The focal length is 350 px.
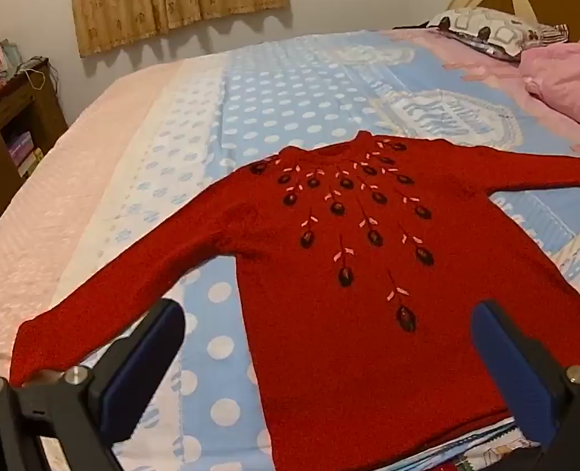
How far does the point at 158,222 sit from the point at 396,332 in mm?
388

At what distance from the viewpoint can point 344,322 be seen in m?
0.34

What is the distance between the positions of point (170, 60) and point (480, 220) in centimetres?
233.9

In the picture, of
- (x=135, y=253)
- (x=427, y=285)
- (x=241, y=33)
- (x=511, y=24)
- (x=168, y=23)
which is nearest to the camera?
(x=427, y=285)

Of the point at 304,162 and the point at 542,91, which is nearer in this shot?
the point at 304,162

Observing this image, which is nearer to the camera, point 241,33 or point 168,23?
point 168,23

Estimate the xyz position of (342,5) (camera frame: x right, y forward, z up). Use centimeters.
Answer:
(33.2, 197.6, 159.6)

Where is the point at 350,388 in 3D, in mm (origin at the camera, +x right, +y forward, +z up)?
(53, 295, -144)

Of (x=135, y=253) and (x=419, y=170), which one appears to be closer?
(x=135, y=253)

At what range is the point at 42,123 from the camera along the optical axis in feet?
5.94

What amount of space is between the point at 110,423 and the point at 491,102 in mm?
900

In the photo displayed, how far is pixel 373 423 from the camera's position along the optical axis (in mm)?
263

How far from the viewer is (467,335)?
301 mm

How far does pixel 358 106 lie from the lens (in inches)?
28.25

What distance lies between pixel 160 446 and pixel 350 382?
0.20 metres

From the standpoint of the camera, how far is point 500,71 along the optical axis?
84.3cm

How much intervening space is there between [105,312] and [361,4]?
245.6 cm

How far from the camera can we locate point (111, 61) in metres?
1.99

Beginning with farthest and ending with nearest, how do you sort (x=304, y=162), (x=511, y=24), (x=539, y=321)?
(x=511, y=24)
(x=304, y=162)
(x=539, y=321)

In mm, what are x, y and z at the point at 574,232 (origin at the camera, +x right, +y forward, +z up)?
(369, 334, -5)

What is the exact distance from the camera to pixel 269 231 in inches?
17.81

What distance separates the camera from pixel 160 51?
6.635 feet

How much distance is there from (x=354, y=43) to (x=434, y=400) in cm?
133.3
